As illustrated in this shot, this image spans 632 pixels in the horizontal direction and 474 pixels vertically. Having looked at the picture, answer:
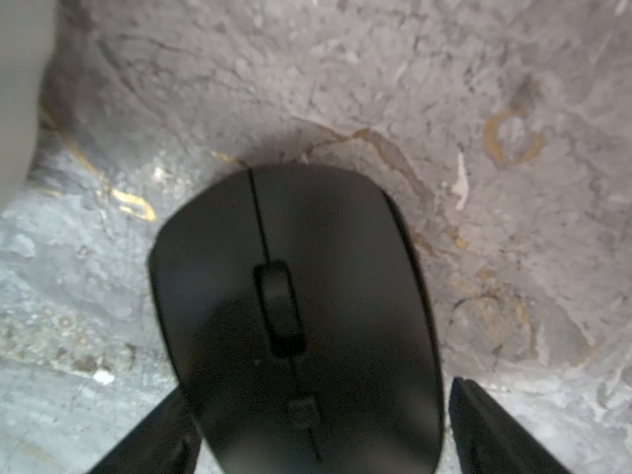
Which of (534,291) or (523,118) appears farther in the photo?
(534,291)

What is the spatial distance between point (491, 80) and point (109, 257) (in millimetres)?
97

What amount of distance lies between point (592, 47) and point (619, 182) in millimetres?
31

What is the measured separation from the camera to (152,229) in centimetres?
7.9

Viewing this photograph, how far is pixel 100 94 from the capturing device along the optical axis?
6.4cm

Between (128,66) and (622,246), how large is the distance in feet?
0.40

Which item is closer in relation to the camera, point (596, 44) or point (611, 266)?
point (596, 44)

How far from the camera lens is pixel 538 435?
4.73 inches

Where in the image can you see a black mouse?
(287, 304)

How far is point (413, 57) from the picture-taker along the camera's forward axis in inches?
2.33

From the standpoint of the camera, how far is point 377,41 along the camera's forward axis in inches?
2.28

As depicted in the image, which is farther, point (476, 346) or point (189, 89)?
point (476, 346)

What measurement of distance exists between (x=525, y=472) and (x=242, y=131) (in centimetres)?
8.5

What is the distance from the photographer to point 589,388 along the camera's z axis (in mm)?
107

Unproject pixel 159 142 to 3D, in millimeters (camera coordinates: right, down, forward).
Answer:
(-33, -19, 68)

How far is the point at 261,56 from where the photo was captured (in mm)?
60

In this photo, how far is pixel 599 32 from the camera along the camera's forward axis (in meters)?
0.06

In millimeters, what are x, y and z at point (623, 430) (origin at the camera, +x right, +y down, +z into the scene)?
(116, 67, 118)
